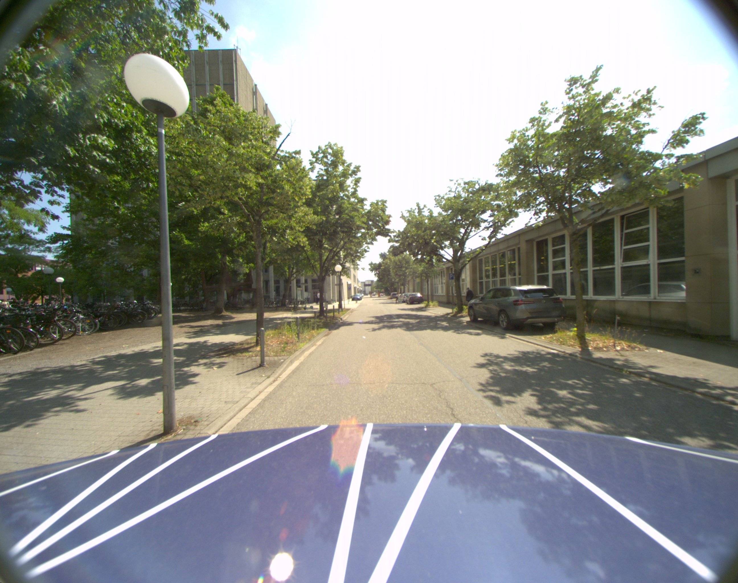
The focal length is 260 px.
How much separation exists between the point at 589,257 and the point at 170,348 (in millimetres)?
15502

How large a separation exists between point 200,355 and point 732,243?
45.6 feet

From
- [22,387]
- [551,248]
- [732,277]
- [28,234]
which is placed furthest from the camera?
[28,234]

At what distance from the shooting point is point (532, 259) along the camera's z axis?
14124mm

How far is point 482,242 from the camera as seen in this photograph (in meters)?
14.0

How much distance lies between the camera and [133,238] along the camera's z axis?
28.0 meters

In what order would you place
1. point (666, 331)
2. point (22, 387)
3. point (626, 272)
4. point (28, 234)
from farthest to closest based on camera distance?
point (28, 234), point (626, 272), point (666, 331), point (22, 387)

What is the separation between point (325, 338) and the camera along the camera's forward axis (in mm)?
10162

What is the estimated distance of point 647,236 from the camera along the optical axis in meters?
8.63

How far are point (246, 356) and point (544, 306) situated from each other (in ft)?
31.0

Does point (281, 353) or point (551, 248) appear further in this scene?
point (551, 248)

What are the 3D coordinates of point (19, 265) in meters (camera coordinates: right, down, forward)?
(-61.84, -5.06, 45.66)

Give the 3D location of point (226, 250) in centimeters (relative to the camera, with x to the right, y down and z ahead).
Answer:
(-904, -275, 1629)

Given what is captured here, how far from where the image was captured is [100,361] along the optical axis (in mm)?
6283

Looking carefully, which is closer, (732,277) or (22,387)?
(22,387)

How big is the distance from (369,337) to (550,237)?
10.5 m

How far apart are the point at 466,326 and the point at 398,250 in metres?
6.53

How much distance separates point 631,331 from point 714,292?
2.76 meters

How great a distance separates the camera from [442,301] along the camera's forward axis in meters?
32.5

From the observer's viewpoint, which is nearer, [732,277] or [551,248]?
[732,277]

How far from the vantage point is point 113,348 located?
785 cm

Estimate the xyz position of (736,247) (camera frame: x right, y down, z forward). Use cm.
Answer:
(904, -116, 641)

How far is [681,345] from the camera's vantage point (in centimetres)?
687
